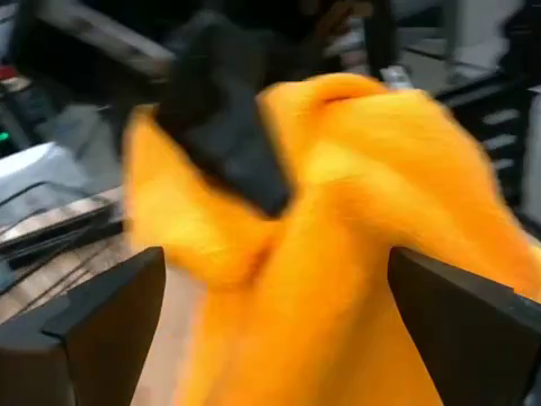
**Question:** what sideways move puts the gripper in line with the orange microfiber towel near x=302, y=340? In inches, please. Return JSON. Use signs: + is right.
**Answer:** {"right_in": 0.2}

